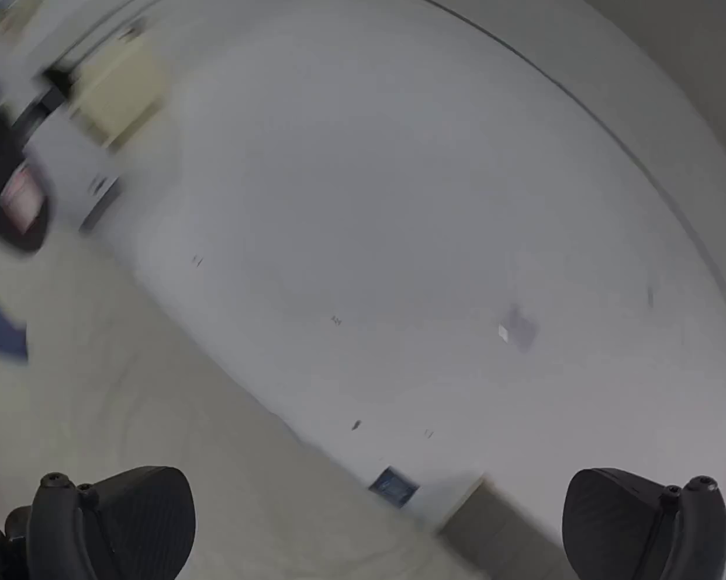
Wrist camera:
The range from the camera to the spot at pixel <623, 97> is 1.54 m.
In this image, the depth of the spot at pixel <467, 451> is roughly 1.32 m.
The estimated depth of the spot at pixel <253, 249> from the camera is 1.38 m.
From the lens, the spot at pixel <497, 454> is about 1.32 m away.
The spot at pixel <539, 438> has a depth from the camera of 1.35 m.
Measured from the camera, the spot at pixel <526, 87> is 1.77 m away.
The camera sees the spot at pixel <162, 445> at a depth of 0.48 m.
